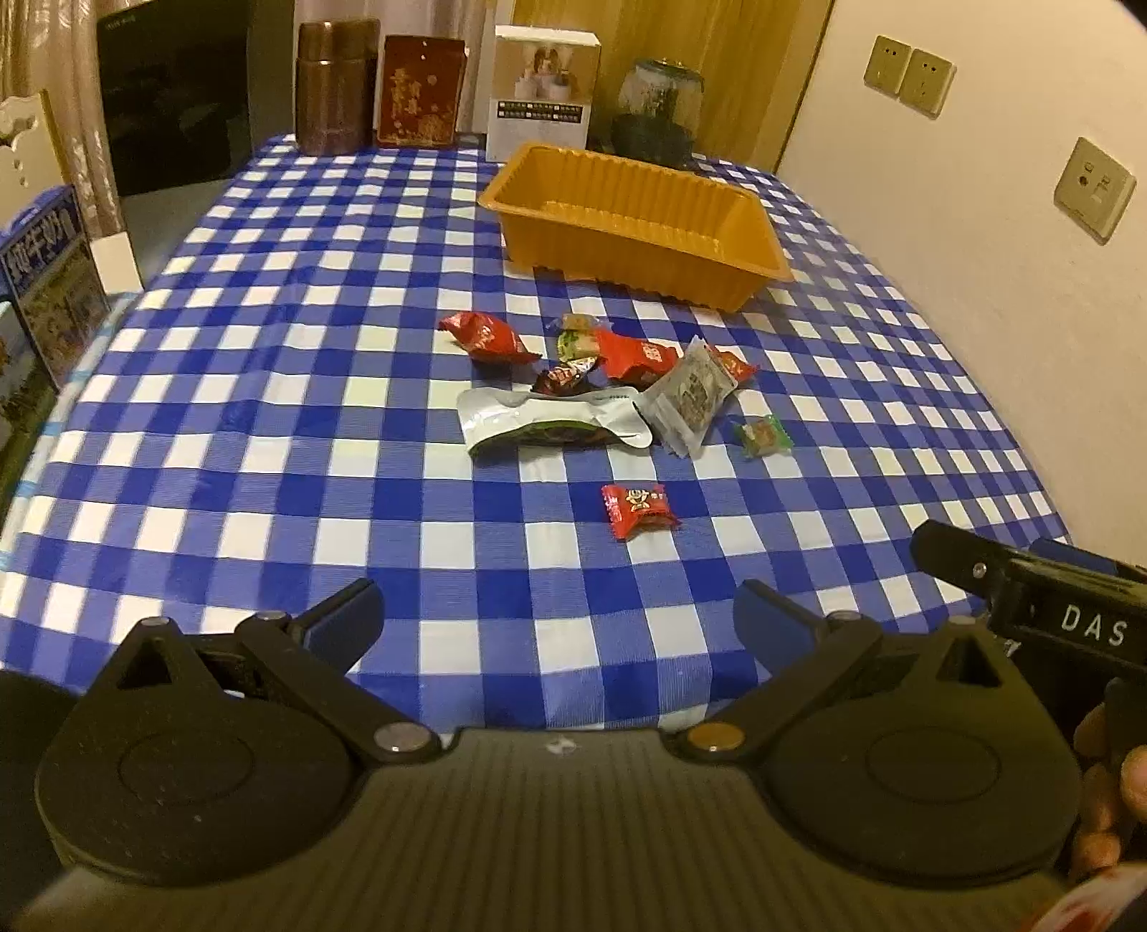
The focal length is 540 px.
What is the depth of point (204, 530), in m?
0.241
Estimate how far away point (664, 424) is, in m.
0.329
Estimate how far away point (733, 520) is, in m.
0.310
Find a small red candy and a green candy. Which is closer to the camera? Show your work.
Small red candy: at (640, 507), depth ≈ 29.0 cm
Green candy: at (765, 436), depth ≈ 34.5 cm
Comparison: 29.0 < 34.5
Answer: small red candy
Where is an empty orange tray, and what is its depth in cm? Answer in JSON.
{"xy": [746, 273], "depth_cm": 41.8}
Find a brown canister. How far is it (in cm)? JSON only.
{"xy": [335, 87], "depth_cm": 52.4}
